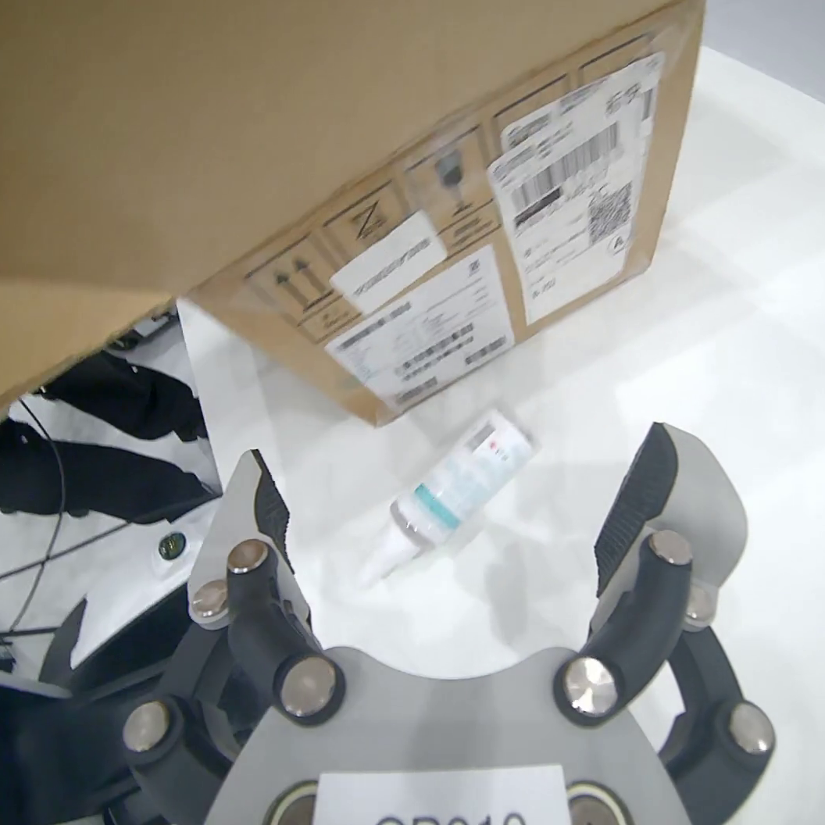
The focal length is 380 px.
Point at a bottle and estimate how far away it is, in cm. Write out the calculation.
Position in the image: (459, 480)
Edge pixels: (361, 578), (518, 426)
Size in the image = √((518 - 361)² + (578 - 426)²) = 219 px
Physical size ≈ 14.3 cm
Distance = focal length × physical size / size in the image = 380 × 14.3 / 219 = 24.8 cm
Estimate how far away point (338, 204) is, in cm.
13.8
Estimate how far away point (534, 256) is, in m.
0.21
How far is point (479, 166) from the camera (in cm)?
15.0
